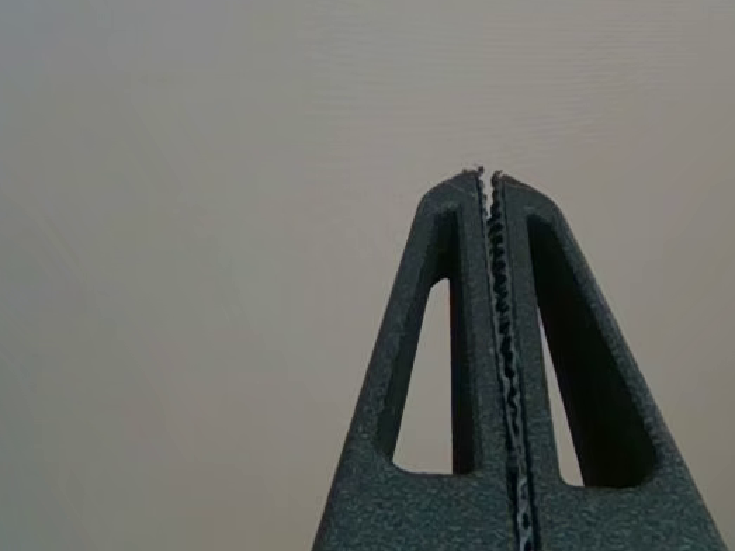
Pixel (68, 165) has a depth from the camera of 58.0 cm.
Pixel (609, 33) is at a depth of 52.7 cm.
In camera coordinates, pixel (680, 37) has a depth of 52.8 cm.
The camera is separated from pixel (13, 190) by 59.1 cm.
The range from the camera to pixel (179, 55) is 53.5 cm.
